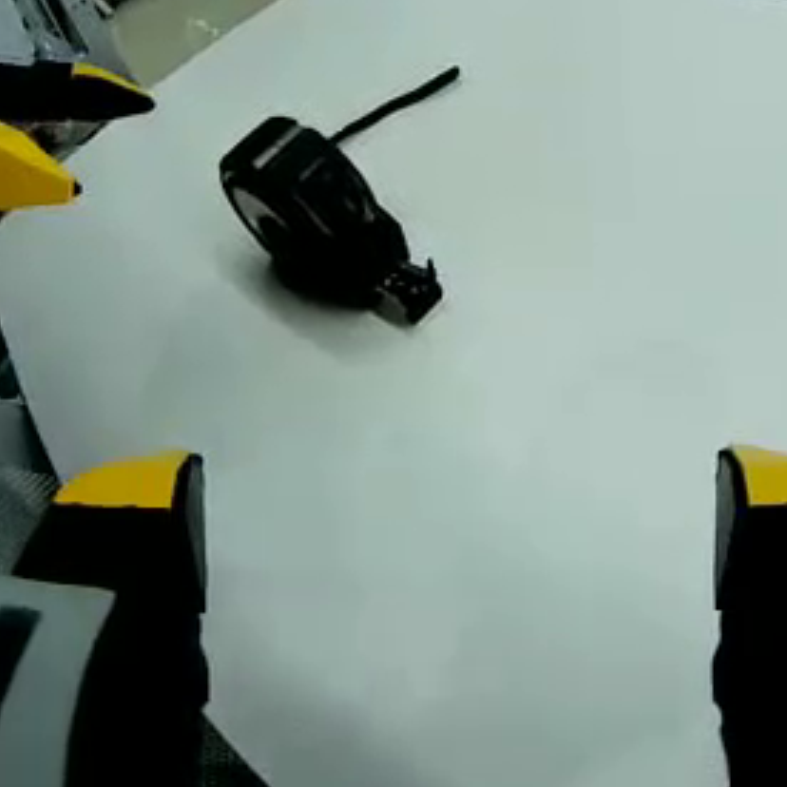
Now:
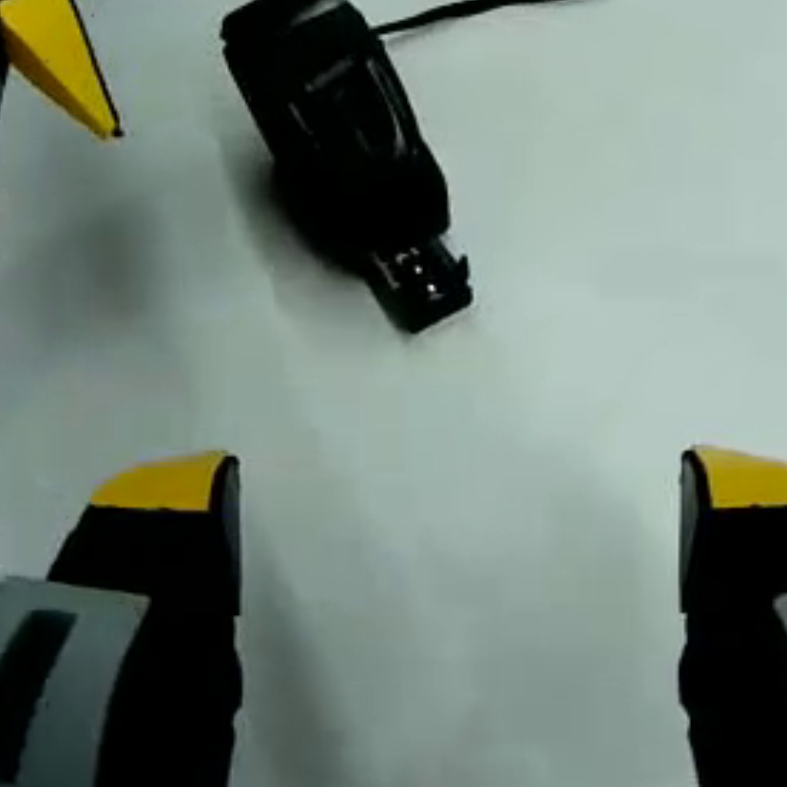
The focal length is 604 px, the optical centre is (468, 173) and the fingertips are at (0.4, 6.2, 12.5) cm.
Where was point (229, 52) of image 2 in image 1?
[230, 182]
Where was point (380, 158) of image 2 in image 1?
[358, 221]
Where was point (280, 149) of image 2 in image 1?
[277, 248]
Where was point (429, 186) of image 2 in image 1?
[392, 232]
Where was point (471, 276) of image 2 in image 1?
[438, 275]
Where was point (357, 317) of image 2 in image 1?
[373, 333]
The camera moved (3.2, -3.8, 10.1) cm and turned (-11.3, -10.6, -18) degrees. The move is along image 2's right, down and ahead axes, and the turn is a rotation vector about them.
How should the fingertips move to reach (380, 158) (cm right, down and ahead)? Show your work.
Same point in image 1: (358, 221)
Lens distortion: small
With the camera's turn undone = (358, 221) rotated by (11.3, 10.6, 18) degrees = (478, 85)
Disparity in x = 478 - 380 = 98 px
Pixels from centre = 478 - 468 = 10 px
Depth = (focal length * move right - pixels from centre * move ahead) / disparity = (604 * 3.2 - 10 * 10.1) / 98 = (1932.8 - 101) / 98 = 1831.8 / 98 = 18.7 cm
Right of the camera = (x - centre x) * depth / focal length = (380 - 468) * 18.7 / 604 = -2.7 cm
Down from the camera = (y - centre y) * depth / focal length = (158 - 173) * 18.7 / 604 = -0.5 cm
From the fingertips = (right, down, depth) - fingertips = (-2.7, -0.5, 18.7) - (0.4, 6.2, 12.5) = (-3.1, -6.7, 6.2) cm
Between the fingers? no
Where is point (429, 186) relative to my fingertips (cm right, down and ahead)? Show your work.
Same point in image 1: (392, 232)
Lens distortion: small
With the camera's turn undone = (392, 232) rotated by (11.3, 10.6, 18) degrees = (507, 105)
Disparity in y = 105 - 186 = -81 px
Pixels from centre = 105 - 173 = -68 px
Depth = (focal length * move down - pixels from centre * move ahead) / disparity = (604 * (-3.8) - (-68) * 10.1) / (-81) = (-2295.2 - (-686.8)) / (-81) = -1608.4 / (-81) = 19.9 cm
Right of the camera = (x - centre x) * depth / focal length = (429 - 468) * 19.9 / 604 = -1.3 cm
Down from the camera = (y - centre y) * depth / focal length = (186 - 173) * 19.9 / 604 = 0.4 cm
From the fingertips = (right, down, depth) - fingertips = (-1.3, 0.4, 19.9) - (0.4, 6.2, 12.5) = (-1.7, -5.8, 7.4) cm
Between the fingers? no
